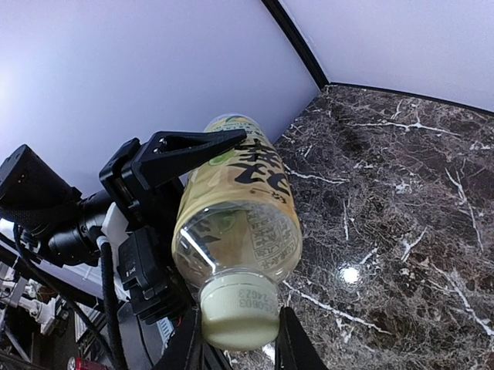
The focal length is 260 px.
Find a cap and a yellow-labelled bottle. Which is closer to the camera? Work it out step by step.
Cap: pixel (239, 301), depth ~ 8.6 cm
Yellow-labelled bottle: pixel (237, 246), depth ~ 11.0 cm
Depths: 8.6 < 11.0
Closer: cap
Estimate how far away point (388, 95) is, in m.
0.57
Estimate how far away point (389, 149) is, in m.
0.48
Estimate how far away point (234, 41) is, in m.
0.63
